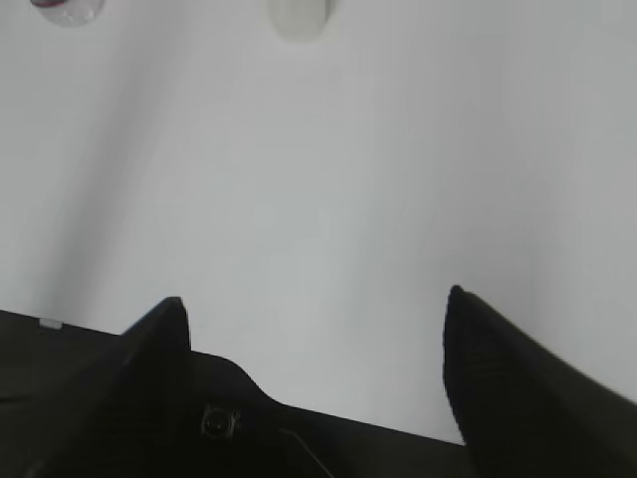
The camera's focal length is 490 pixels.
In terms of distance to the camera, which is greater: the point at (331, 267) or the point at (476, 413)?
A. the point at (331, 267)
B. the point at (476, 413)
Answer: A.
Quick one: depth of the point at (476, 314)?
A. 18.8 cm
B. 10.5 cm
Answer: B.
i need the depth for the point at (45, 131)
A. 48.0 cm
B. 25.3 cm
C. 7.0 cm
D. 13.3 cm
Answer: A.
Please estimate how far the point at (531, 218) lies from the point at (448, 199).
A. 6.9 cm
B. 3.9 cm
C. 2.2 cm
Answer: A.
